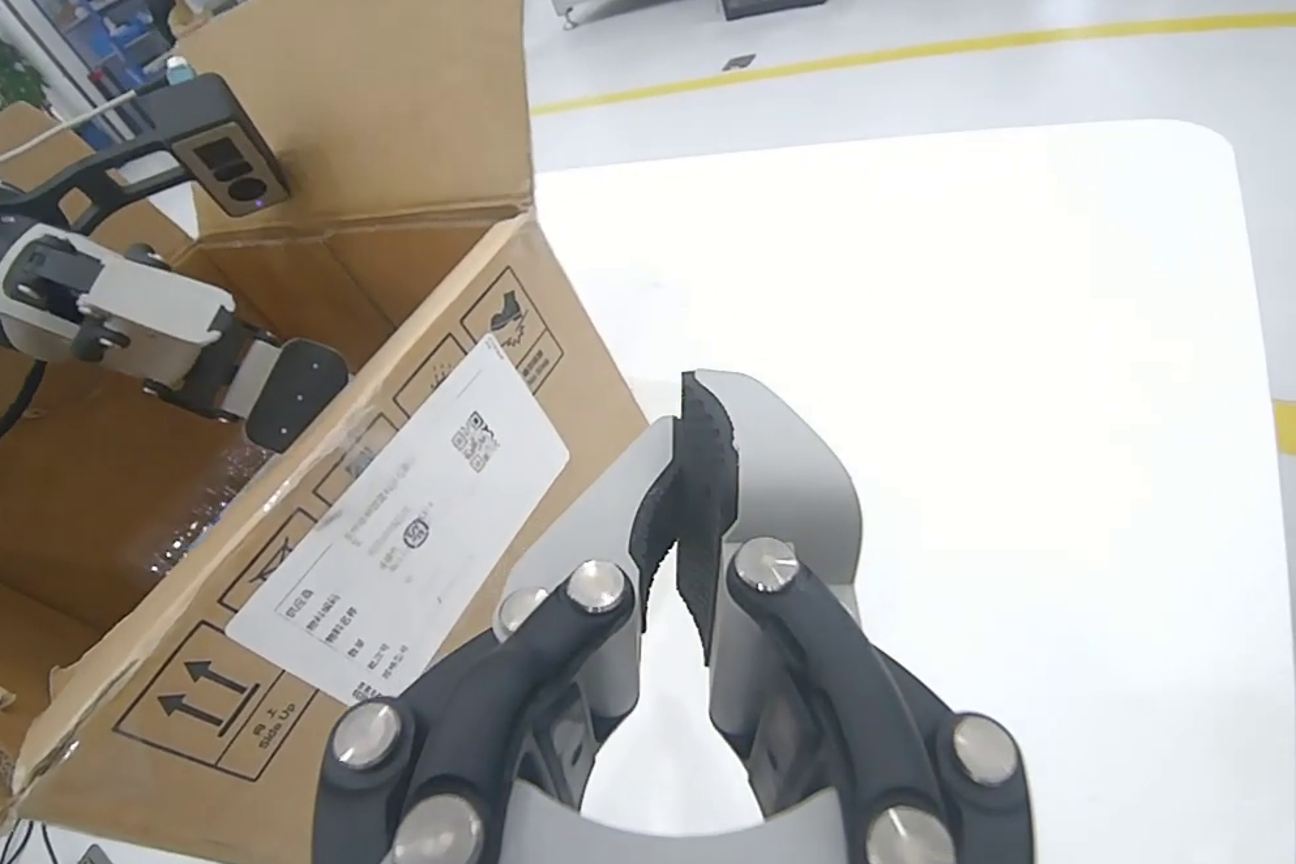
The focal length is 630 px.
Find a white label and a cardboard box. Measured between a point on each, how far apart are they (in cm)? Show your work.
White label: pixel (362, 604), depth ≈ 20.5 cm
Cardboard box: pixel (106, 581), depth ≈ 34.0 cm
Offset in the image plane ≈ 22.2 cm
Depth offset = 34.0 - 20.5 = 13.5 cm
Total distance = √(offset in the image plane² + depth offset²) = √(22.2² + 13.5²) = 26.0 cm
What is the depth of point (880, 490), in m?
0.303
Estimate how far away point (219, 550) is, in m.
0.172
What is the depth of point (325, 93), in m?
0.281
